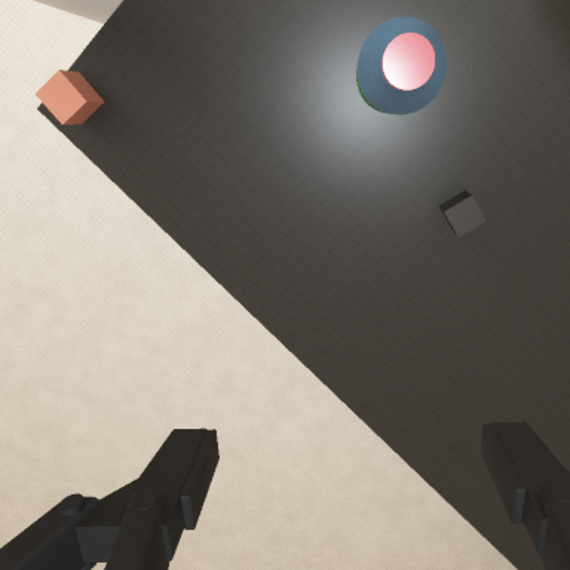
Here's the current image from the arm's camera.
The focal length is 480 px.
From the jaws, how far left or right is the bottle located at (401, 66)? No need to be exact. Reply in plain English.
The off-center distance of the bottle located at (401, 66) from the gripper centerline is 35 mm to the right.
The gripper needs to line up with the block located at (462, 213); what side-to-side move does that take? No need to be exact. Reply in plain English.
The lateral move that lines the hand up with the block located at (462, 213) is 106 mm to the right.
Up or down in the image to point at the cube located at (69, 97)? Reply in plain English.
To face the cube located at (69, 97) head-on, the arm should shift in its camera frame up.
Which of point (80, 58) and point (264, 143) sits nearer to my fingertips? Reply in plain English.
From the fingertips, the nearer of point (80, 58) and point (264, 143) is point (264, 143).
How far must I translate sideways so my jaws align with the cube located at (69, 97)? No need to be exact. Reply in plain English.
Seen from the wrist camera, the cube located at (69, 97) is offset from the fingertips by 220 mm to the left.
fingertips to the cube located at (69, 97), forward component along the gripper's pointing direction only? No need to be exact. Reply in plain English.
Along the gripper's pointing direction, the cube located at (69, 97) lies ahead of the fingertips by 308 mm.
